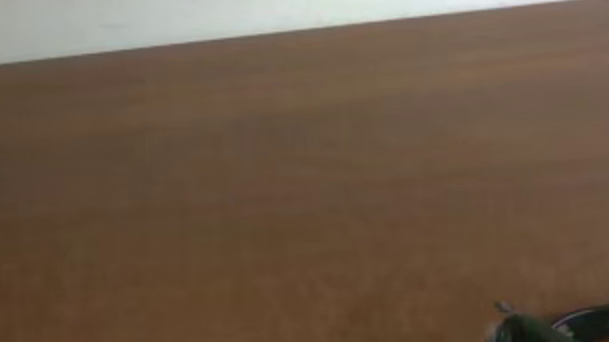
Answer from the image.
Is it pixel (x=16, y=102) or pixel (x=359, y=189) that's farther from the camera? Reply in plain English.
=> When pixel (x=16, y=102) and pixel (x=359, y=189) are compared by camera distance, the farther is pixel (x=16, y=102).
Is it pixel (x=18, y=108) or pixel (x=76, y=60) that's farther from the camera? Reply in plain English.
=> When pixel (x=18, y=108) and pixel (x=76, y=60) are compared by camera distance, the farther is pixel (x=76, y=60).
Is it pixel (x=424, y=251) or pixel (x=249, y=112) that's farther from the camera? Reply in plain English.
=> When pixel (x=424, y=251) and pixel (x=249, y=112) are compared by camera distance, the farther is pixel (x=249, y=112).
What is the distance between the camera and pixel (x=530, y=100)? No need to be exact. Reply in plain English.
=> The camera's distance to pixel (x=530, y=100) comes out to 0.51 metres.
